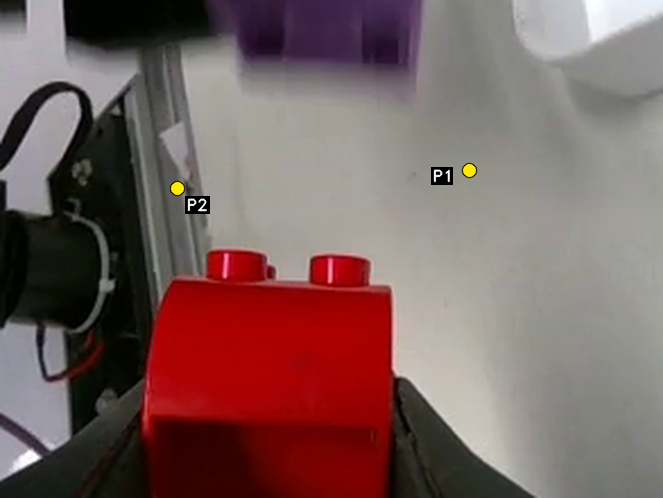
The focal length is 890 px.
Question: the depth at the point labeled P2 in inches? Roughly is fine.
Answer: The camera sees the point labeled P2 at a depth of 20 inches.

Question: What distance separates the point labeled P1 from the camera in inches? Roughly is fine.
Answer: The point labeled P1 has a depth from the camera of 13 inches.

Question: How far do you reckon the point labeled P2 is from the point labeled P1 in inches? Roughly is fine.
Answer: The point labeled P2 and the point labeled P1 sit about 8 inches from each other.

